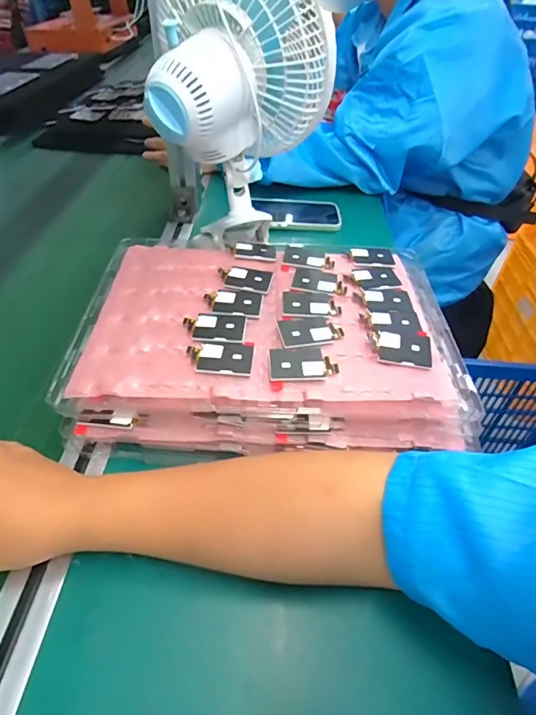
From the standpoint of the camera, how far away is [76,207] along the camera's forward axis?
703 mm

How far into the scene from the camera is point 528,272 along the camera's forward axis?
1.34 m

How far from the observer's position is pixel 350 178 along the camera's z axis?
0.73 m

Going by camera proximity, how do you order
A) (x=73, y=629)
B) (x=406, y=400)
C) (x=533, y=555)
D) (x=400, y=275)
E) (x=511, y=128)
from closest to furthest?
(x=533, y=555)
(x=73, y=629)
(x=406, y=400)
(x=400, y=275)
(x=511, y=128)

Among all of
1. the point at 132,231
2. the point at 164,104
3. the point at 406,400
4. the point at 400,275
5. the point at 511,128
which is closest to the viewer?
the point at 406,400

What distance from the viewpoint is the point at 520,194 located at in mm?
882

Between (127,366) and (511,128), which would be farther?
(511,128)

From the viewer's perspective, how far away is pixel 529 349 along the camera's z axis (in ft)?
4.36

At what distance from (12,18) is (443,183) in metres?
1.67

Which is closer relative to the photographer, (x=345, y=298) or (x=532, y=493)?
(x=532, y=493)

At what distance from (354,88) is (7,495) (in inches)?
29.76

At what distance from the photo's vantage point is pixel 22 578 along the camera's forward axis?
29.7 cm

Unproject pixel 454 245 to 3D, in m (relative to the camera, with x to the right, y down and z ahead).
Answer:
(0.371, -0.222, 0.858)

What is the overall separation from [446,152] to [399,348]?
49.2cm

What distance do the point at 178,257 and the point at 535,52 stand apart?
2560mm

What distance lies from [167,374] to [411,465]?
204 mm

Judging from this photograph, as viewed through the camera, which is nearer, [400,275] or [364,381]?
[364,381]

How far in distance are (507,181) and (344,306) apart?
2.035 feet

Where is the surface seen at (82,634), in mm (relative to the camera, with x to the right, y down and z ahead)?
(-121, 181, 281)

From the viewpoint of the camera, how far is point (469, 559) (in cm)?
23.4

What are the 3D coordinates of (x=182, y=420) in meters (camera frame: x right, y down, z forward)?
(-0.072, 0.053, 0.364)

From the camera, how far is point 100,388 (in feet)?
1.15

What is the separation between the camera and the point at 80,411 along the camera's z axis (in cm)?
34.9
